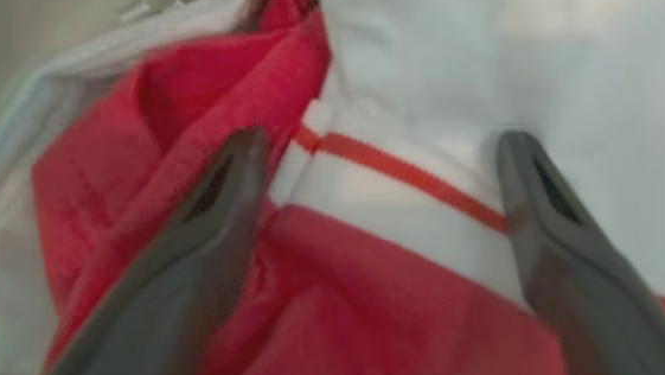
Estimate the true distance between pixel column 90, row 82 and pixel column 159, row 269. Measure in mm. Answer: ~47 millimetres
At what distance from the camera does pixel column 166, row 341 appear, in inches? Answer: ~2.8 inches
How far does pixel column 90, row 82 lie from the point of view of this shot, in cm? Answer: ~10.6 centimetres
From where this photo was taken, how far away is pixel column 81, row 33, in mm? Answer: ~97 millimetres
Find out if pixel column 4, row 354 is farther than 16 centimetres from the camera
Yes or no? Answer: no
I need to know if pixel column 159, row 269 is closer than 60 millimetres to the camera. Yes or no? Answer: no
